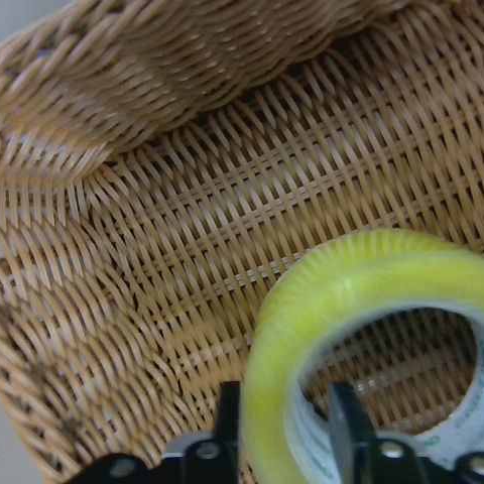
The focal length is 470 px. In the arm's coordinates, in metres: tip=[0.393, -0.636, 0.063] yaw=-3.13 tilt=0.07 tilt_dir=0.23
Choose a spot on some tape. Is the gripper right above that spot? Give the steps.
Tape: pixel (360, 277)
Going straight down, the gripper lands at: (285, 411)
Gap right in the picture ≈ 0.024 m
Gap up in the picture ≈ 0.047 m
Picture right, in the arm's axes = (cos(yaw), sin(yaw)) = (cos(-3.13), sin(-3.13)) = (-1.000, -0.012)
Picture up, in the arm's axes = (-sin(yaw), cos(yaw)) = (0.012, -1.000)
Move = gap right · picture right + gap up · picture up = 0.024 · (-1.000, -0.012) + 0.047 · (0.012, -1.000) = (-0.023, -0.047) m
Goal = tip + move = (0.393, -0.636) + (-0.023, -0.047) = (0.370, -0.683) m
Length of the move = √((-0.023)² + (-0.047)²) = 0.052 m
Lined up (within 0.02 m)? 0.052 ≥ 0.02, so no
